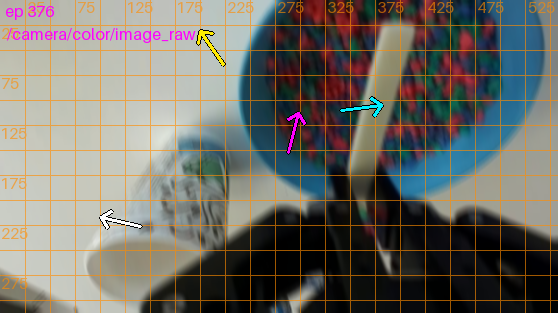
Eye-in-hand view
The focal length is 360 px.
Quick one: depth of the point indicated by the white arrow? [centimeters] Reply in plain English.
It's 39.1 centimetres away.
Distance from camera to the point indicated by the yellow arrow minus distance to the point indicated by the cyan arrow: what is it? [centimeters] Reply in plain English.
Approximately 11.6 centimetres.
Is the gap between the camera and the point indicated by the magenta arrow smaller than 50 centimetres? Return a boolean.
True
